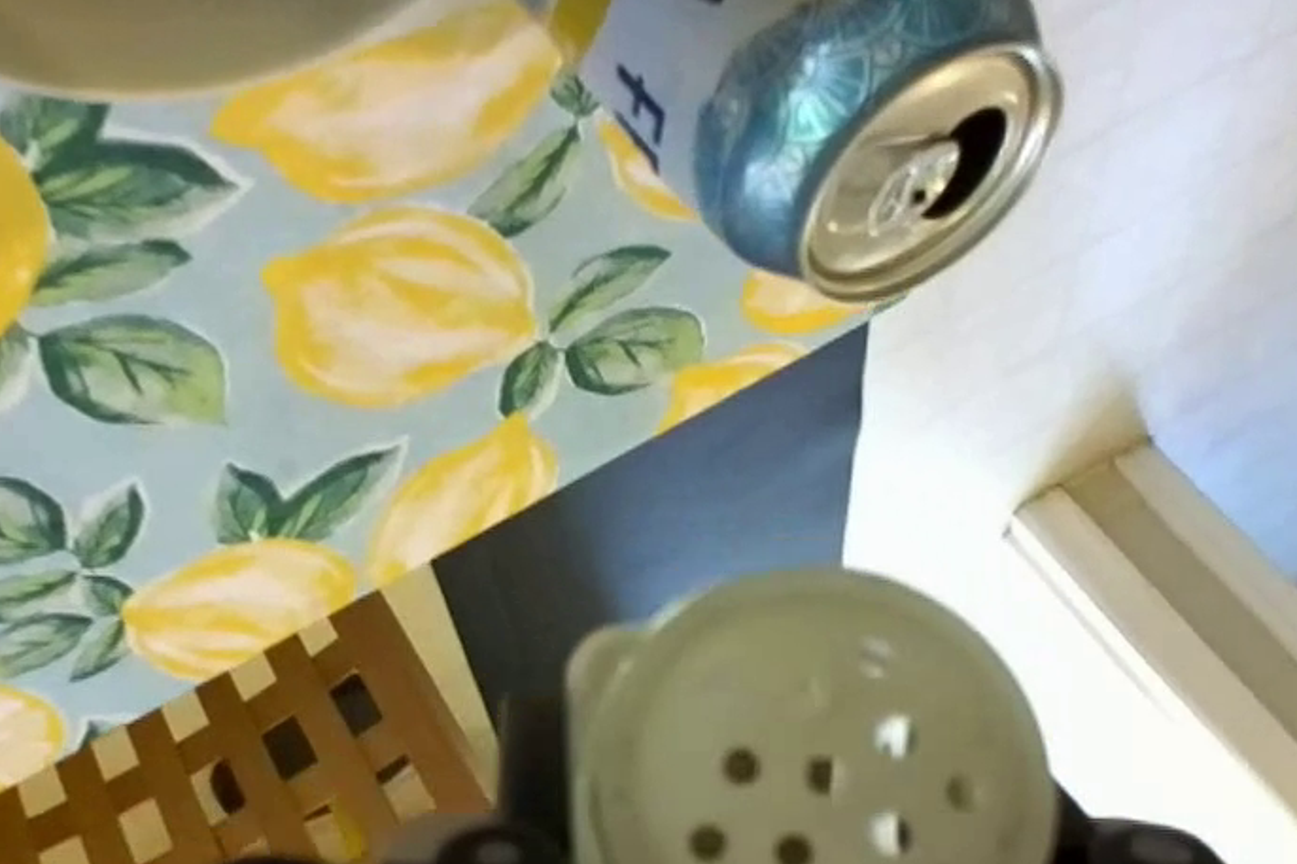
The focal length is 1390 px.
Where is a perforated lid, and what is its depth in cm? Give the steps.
Pixel: (812, 779)
Endpoints: (577, 811), (1051, 788)
Size in pixels = sqrt((1051 - 577)^2 + (811 - 788)^2) = 475 px
Real size ≈ 4.6 cm
Depth = focal length * real size / size in pixels = 1390 * 4.6 / 475 = 13.5 cm
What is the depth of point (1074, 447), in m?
2.46
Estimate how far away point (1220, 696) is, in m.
2.34
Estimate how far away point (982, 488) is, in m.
2.43
